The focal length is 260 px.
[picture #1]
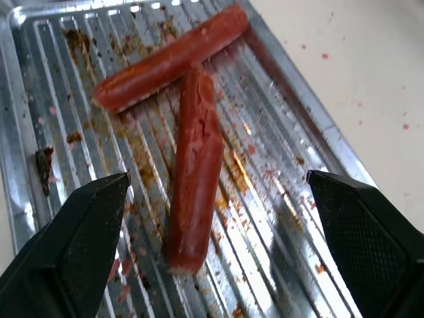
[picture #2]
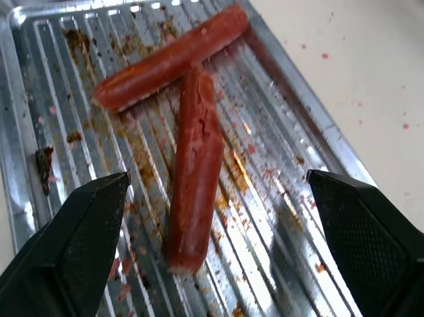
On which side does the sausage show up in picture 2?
left
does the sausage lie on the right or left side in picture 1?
left
